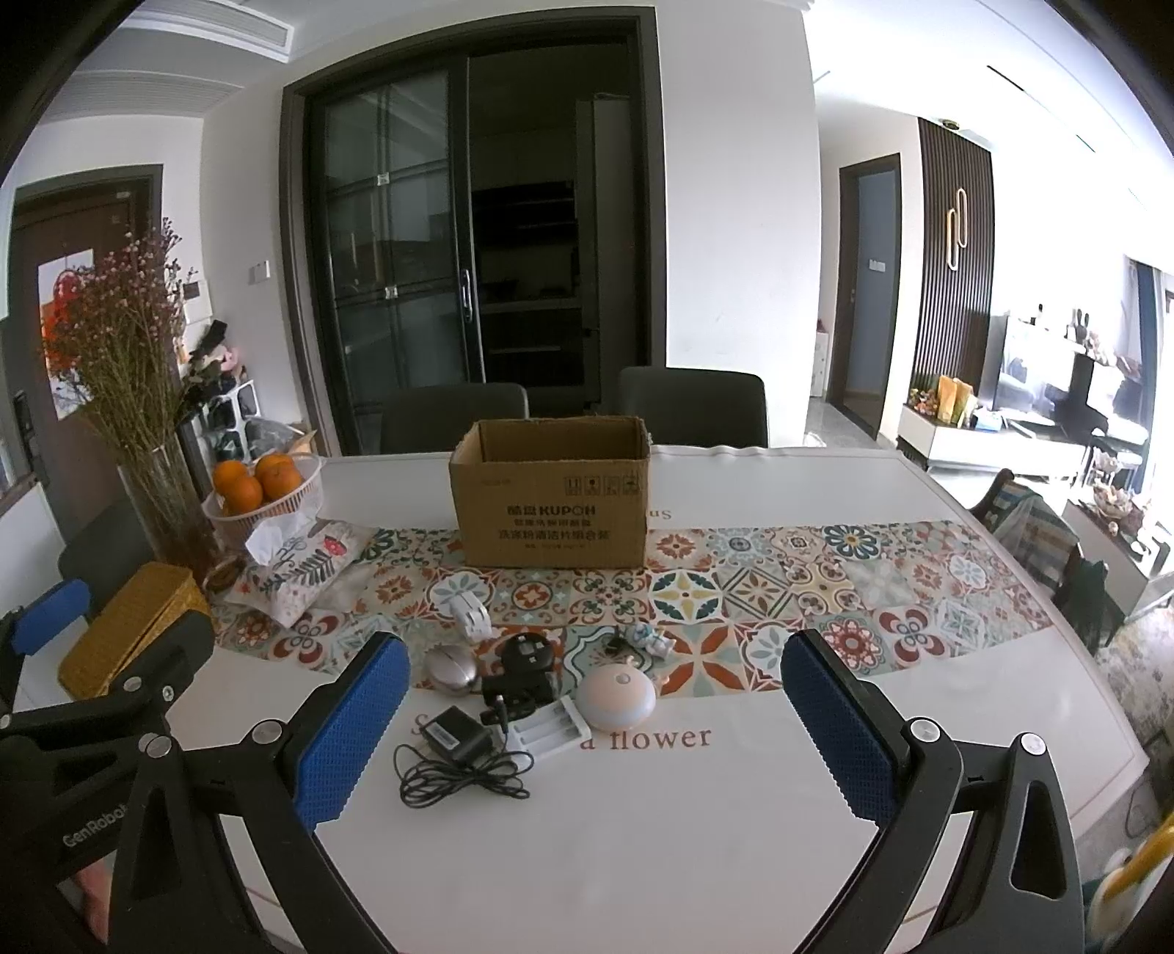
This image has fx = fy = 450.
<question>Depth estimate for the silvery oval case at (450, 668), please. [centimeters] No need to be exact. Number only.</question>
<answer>41</answer>
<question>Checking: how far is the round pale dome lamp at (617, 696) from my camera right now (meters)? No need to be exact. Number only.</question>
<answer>0.37</answer>
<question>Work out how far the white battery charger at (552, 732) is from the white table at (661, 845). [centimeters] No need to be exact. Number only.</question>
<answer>14</answer>
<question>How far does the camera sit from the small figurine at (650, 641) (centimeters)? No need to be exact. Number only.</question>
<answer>45</answer>
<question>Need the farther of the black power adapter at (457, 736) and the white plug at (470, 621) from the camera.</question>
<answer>white plug</answer>
